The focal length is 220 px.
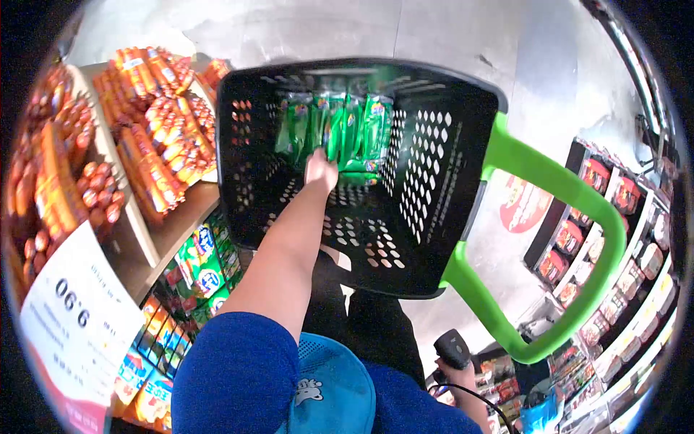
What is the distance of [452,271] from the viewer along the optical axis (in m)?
0.336

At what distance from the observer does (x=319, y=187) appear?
16.43 inches

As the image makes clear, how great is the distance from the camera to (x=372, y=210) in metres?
0.647

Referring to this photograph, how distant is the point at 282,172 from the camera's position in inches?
28.50

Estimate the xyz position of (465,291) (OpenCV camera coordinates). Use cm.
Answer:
(18.6, 10.0, 30.4)

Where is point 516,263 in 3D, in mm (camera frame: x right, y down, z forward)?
(1185, 258, 1206)

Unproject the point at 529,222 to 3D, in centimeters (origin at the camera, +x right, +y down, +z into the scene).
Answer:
(110.7, -2.8, 101.1)

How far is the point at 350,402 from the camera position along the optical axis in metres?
0.167

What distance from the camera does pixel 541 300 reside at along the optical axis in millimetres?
1556

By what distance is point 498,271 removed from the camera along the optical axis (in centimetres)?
122.9

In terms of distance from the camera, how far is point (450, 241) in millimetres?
352

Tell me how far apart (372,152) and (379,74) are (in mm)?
235

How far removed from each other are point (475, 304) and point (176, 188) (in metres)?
0.488

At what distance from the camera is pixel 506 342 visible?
0.694 feet
